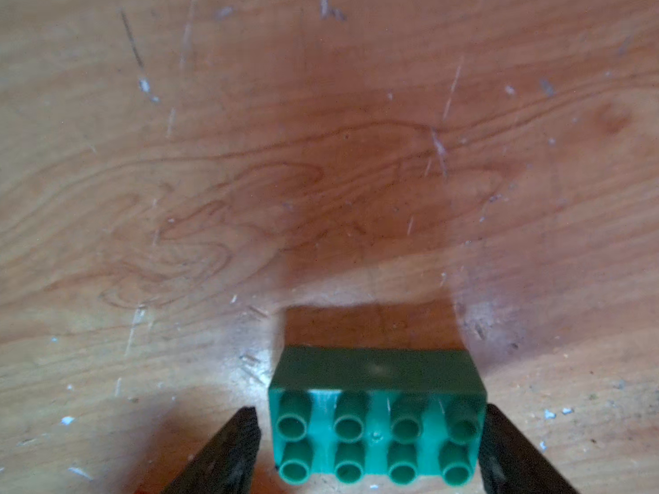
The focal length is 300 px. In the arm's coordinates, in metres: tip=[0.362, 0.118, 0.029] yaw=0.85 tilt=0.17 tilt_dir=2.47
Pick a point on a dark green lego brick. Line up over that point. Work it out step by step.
Dark green lego brick: at (378, 435)
Spot straight below the gripper: (371, 423)
Error right in the picture ~ 0.002 m
Error up in the picture ~ 0.001 m
Picture right, in the arm's axes = (cos(yaw), sin(yaw)) = (cos(0.85), sin(0.85)) = (0.660, 0.751)
Picture up, in the arm's axes = (-sin(yaw), cos(yaw)) = (-0.751, 0.660)
Move = error right * picture right + error up * picture up = 0.002 * (0.660, 0.751) + 0.001 * (-0.751, 0.660) = (0.001, 0.002) m
Goal = tip + move = (0.362, 0.118) + (0.001, 0.002) = (0.363, 0.120) m
Length of the move = sqrt(0.001**2 + 0.002**2) = 0.002 m
Lined up before the move (within 0.02 m)? 0.002 < 0.02, so yes
